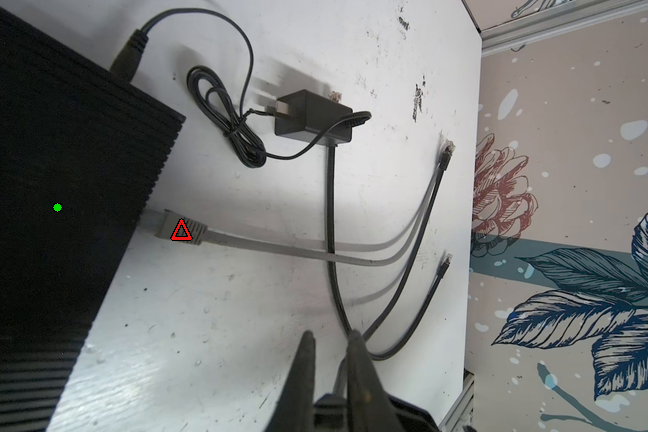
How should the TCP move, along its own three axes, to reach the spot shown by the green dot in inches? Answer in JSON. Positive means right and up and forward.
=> {"right_in": -3.9, "up_in": 1.6, "forward_in": 0.9}
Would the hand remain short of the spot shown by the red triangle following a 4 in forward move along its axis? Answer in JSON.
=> {"value": false}
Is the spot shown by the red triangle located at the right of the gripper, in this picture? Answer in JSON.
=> {"value": false}
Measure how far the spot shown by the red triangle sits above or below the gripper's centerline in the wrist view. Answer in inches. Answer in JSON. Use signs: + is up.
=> {"up_in": 0.4}
